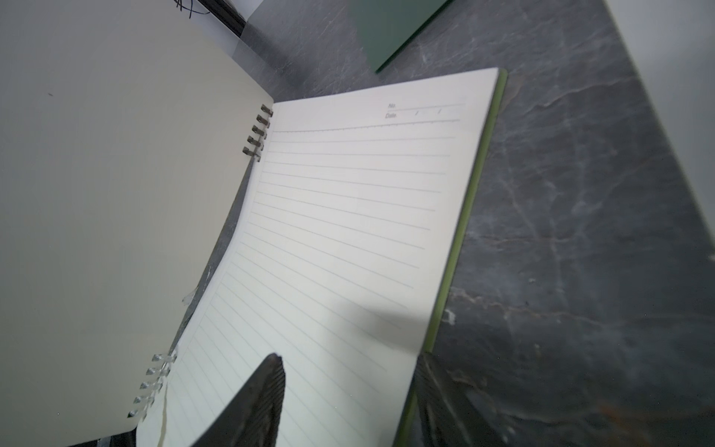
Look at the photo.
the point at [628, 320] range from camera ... 2.7 inches.
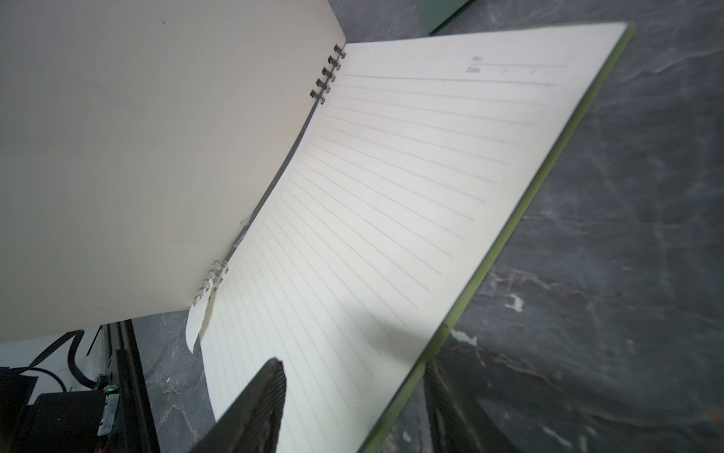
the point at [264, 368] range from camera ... 3.4 inches.
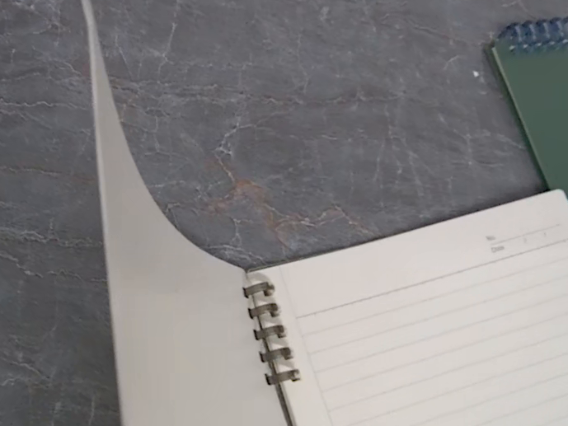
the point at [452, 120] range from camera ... 13.7 inches.
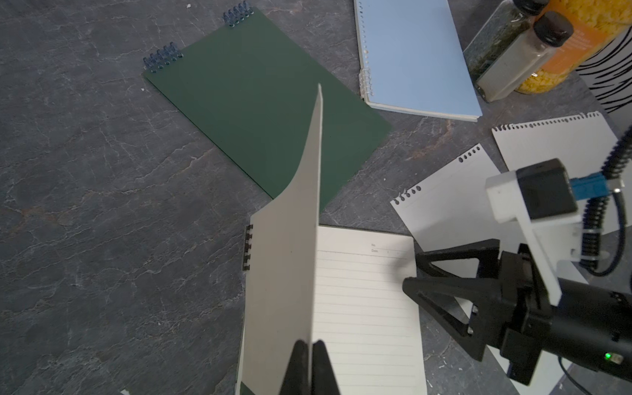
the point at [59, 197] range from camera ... 9.3 inches.
